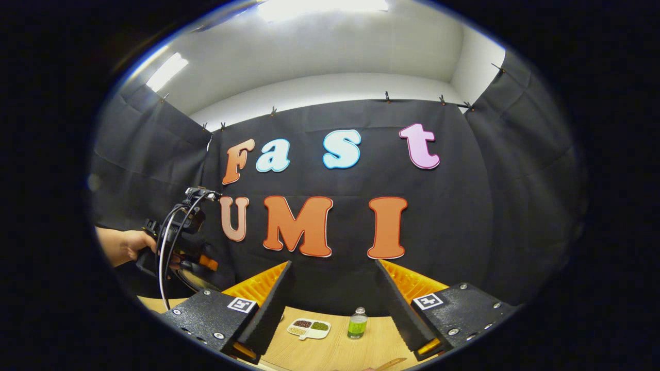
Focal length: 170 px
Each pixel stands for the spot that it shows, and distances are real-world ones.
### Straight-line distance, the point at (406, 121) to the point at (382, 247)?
Somewhere around 741 mm.

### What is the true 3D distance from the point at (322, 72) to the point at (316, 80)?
approx 237 mm

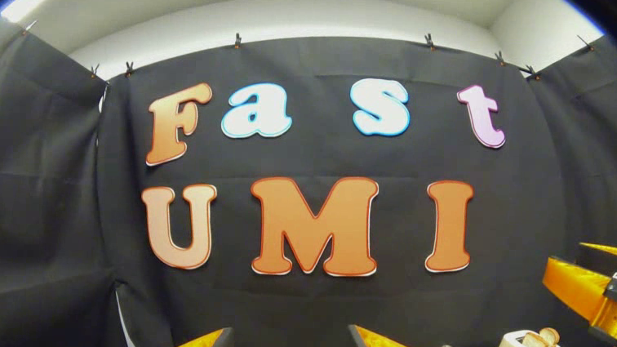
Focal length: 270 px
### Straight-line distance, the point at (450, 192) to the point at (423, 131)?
Somewhere around 229 mm.

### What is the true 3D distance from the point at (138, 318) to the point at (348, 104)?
approx 1273 mm

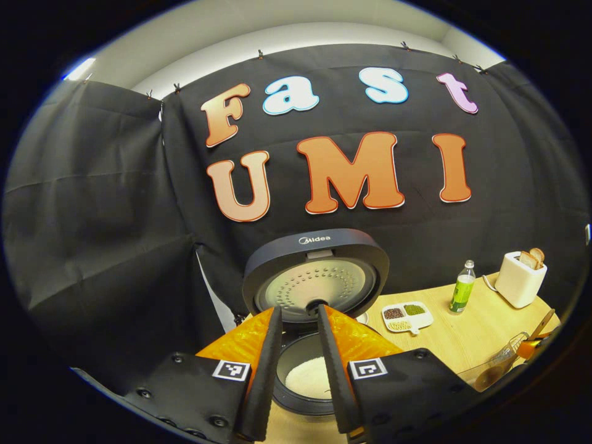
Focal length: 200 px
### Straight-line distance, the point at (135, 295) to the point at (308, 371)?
Somewhere around 717 mm.

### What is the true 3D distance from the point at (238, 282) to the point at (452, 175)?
approx 1215 mm

